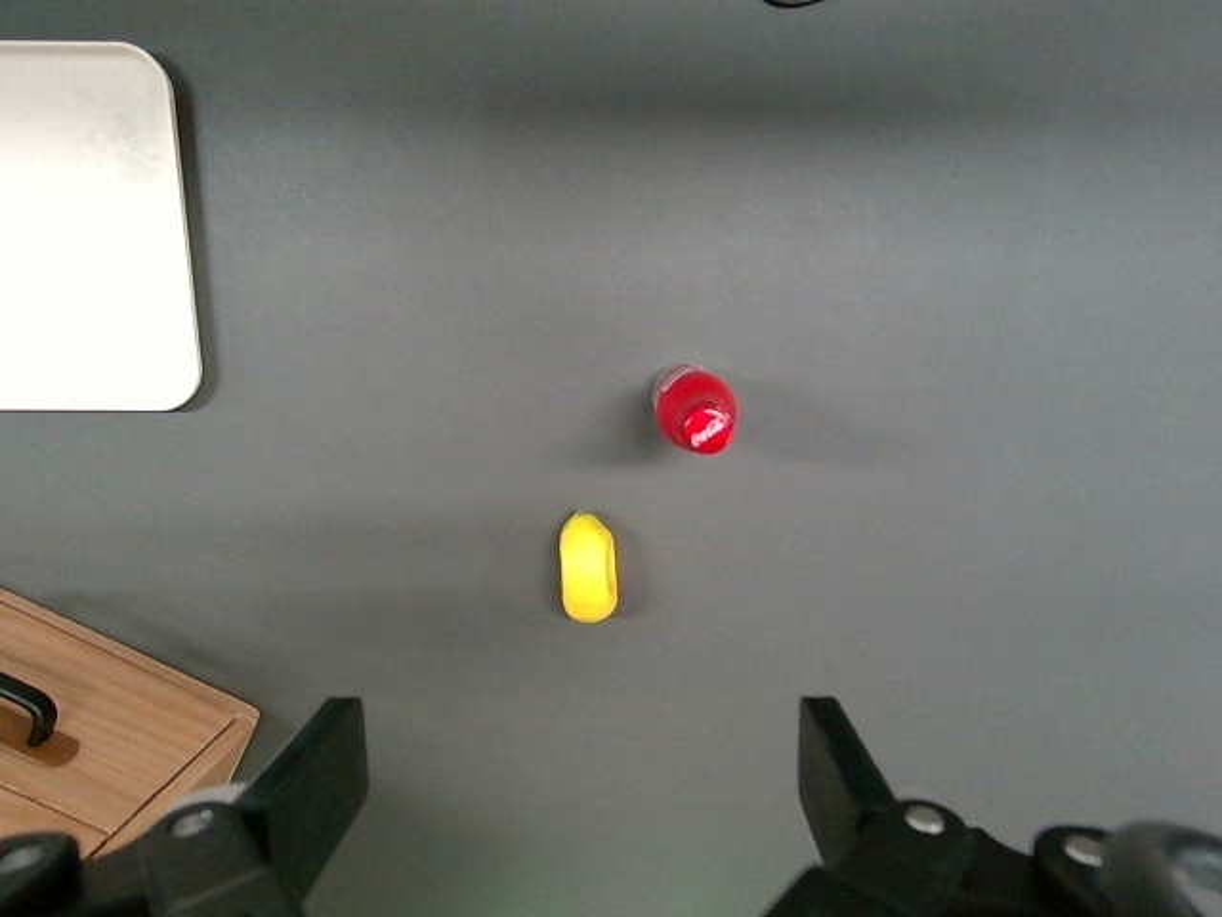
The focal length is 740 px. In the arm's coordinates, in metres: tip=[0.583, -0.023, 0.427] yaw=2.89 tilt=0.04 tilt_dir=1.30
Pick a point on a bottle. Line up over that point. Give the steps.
Bottle: pixel (694, 402)
Spot straight below the gripper: (610, 432)
Offset right in the image ≈ 0.051 m
Offset up in the image ≈ 0.038 m
Image right, in the arm's axes = (cos(yaw), sin(yaw)) = (cos(2.89), sin(2.89)) = (-0.969, 0.249)
Image up, in the arm's axes = (-sin(yaw), cos(yaw)) = (-0.249, -0.969)
Move = offset right × image right + offset up × image up = 0.051 × (-0.969, 0.249) + 0.038 × (-0.249, -0.969) = (-0.059, -0.024) m
New position = tip + move = (0.583, -0.023) + (-0.059, -0.024) = (0.524, -0.047) m
Distance to move = √((-0.059)² + (-0.024)²) = 0.064 m
Lined up already (within 0.02 m)? 0.064 ≥ 0.02, so no
